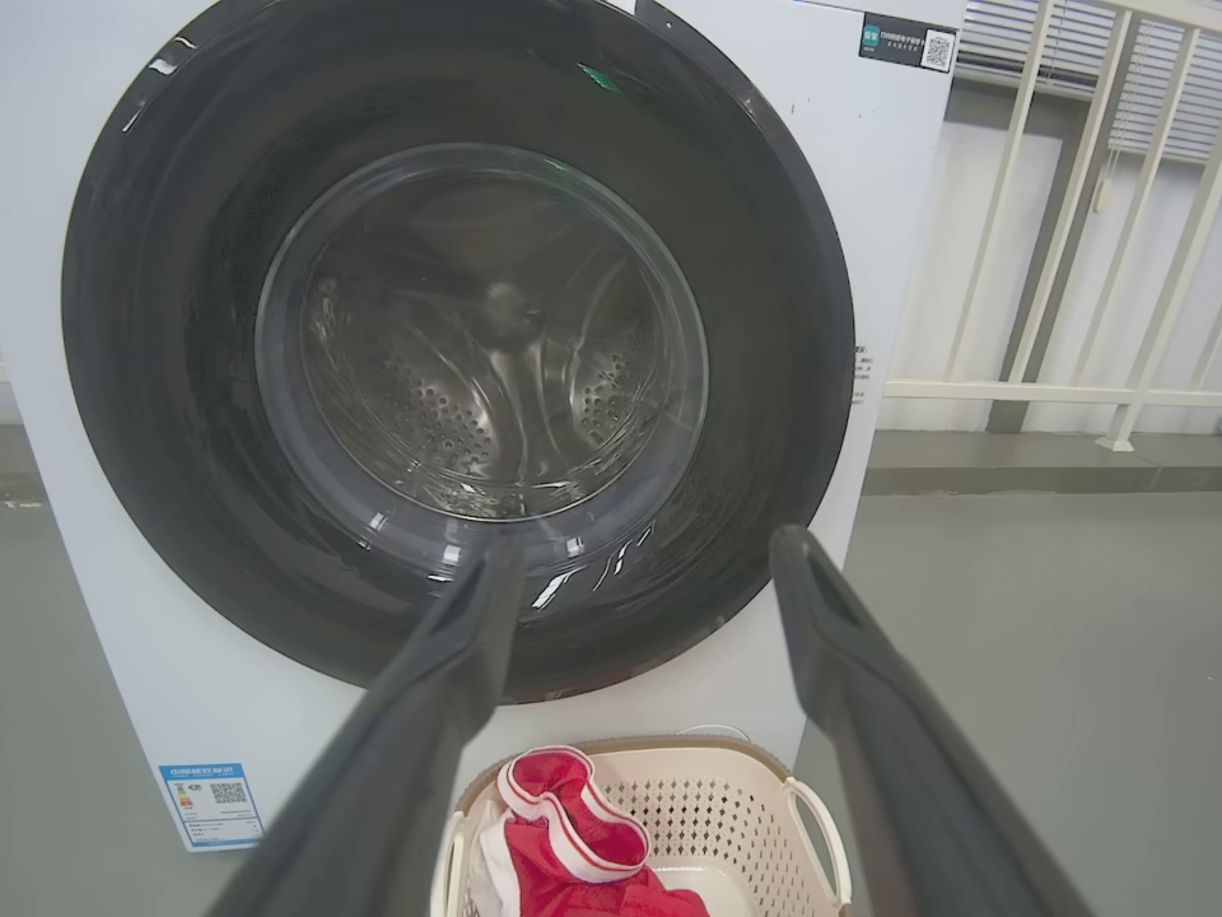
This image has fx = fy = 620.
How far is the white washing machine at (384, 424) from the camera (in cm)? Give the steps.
True size ≈ 58.1 cm
Opposite edges: (27, 424), (873, 424)
Size in pixels = 873 - 27 = 846 px
Depth = focal length * true size / size in pixels = 620 * 58.1 / 846 = 42.6 cm
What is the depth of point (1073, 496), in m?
1.450
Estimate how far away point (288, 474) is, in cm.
42.4
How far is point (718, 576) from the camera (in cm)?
46.0
